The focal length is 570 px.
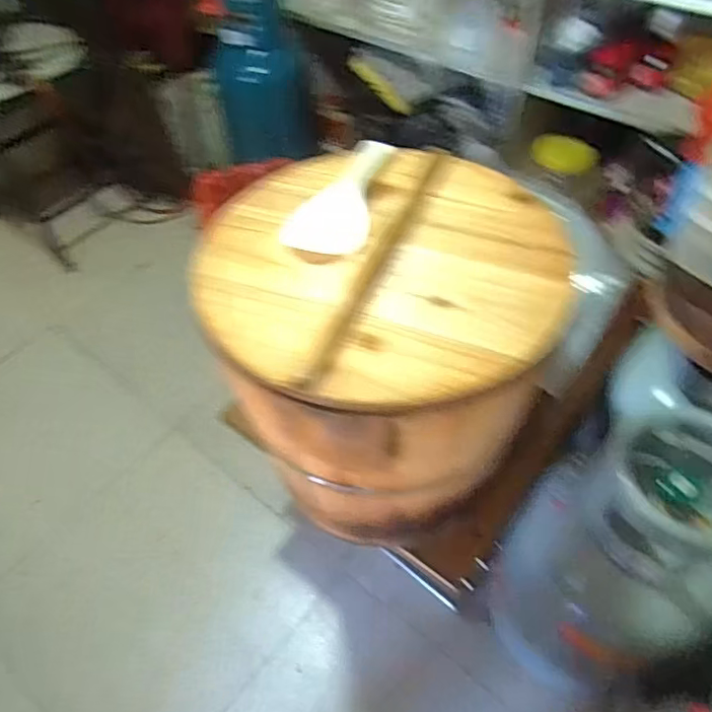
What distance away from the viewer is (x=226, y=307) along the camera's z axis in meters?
0.55

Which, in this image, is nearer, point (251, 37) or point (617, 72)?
point (617, 72)

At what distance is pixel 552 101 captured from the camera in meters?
1.67

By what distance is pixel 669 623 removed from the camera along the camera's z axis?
2.492 ft

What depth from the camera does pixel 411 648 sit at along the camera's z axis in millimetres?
1143

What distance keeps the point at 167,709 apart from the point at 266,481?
1.697 ft

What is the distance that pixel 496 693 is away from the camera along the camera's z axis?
1122 millimetres

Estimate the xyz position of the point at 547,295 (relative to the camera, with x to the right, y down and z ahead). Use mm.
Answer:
(185, -58, 552)

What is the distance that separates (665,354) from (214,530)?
1.07 m

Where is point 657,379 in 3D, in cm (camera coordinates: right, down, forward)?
(55.2, 4.4, 104.6)

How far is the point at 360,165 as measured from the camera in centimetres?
69.7

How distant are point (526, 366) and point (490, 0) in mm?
1576

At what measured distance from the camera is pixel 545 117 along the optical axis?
5.663 feet

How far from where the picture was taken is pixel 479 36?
5.636ft

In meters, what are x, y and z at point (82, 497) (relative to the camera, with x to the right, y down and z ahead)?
(-0.694, 0.359, 1.451)

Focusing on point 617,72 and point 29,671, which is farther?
point 617,72

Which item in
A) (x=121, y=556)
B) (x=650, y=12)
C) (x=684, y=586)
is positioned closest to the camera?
(x=684, y=586)

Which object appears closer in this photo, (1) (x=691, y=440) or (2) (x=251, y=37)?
(1) (x=691, y=440)

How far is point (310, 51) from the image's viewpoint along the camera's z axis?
2.07m

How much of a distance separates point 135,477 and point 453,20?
1.63 meters

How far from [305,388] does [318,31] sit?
6.399ft

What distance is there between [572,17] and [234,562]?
65.70 inches

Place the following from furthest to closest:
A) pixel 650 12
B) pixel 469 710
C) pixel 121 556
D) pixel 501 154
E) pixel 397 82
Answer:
1. pixel 397 82
2. pixel 501 154
3. pixel 650 12
4. pixel 121 556
5. pixel 469 710
